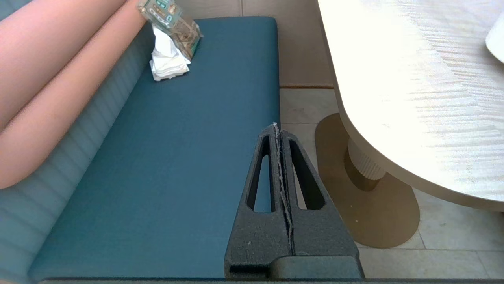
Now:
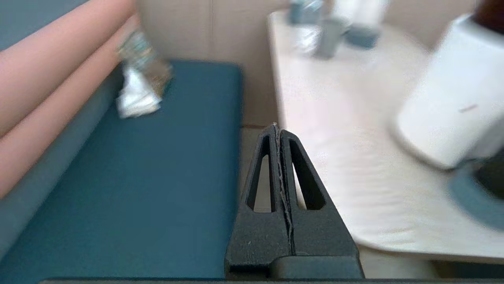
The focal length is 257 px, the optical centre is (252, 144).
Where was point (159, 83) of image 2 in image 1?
[188, 43]
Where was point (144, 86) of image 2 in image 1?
[172, 46]
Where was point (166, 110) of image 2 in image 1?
[197, 71]
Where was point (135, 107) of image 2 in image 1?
[167, 69]
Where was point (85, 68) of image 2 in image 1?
[109, 28]
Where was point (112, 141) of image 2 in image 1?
[146, 106]
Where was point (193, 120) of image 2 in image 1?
[226, 79]
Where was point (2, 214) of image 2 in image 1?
[49, 179]
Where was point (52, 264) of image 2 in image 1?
[98, 227]
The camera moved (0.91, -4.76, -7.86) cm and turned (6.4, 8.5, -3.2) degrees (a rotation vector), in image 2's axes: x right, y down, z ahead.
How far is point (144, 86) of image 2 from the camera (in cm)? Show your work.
Match in image 1: (172, 46)
Lens distortion: small
Corrected for the turn = (172, 46) rotated by (-6.4, -8.5, 3.2) degrees = (137, 68)
Shift in y = 68 - 86 = -18 px
Pixels from centre = 68 - 144 = -76 px
Depth = (focal length × move down - pixels from centre × move ahead) / shift = (257 × (-4.76) - (-76) × (-7.86)) / (-18) = (-1223.32 - 597.36) / (-18) = -1820.68 / (-18) = 101.1 cm
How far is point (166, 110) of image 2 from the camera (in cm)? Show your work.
Match in image 1: (197, 71)
Lens distortion: small
Corrected for the turn = (197, 71) rotated by (-6.4, -8.5, 3.2) degrees = (161, 95)
Shift in y = 95 - 110 = -15 px
Pixels from centre = 95 - 144 = -49 px
Depth = (focal length × move down - pixels from centre × move ahead) / shift = (257 × (-4.76) - (-49) × (-7.86)) / (-15) = (-1223.32 - 385.14) / (-15) = -1608.46 / (-15) = 107.2 cm
